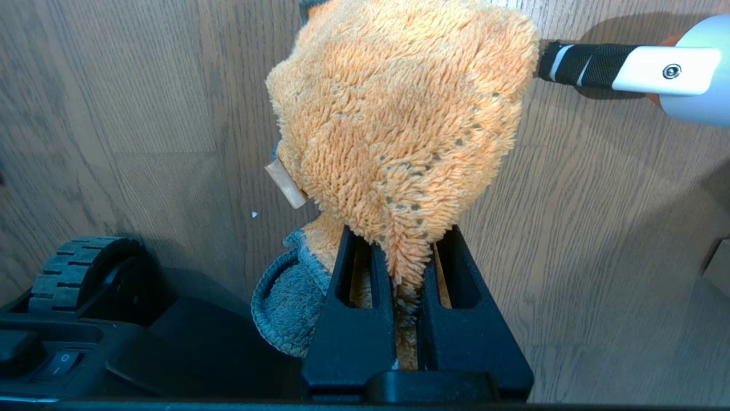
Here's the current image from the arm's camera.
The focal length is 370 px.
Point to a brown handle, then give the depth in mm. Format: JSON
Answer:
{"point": null, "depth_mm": null}
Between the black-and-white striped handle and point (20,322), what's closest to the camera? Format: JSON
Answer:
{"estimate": "black-and-white striped handle"}
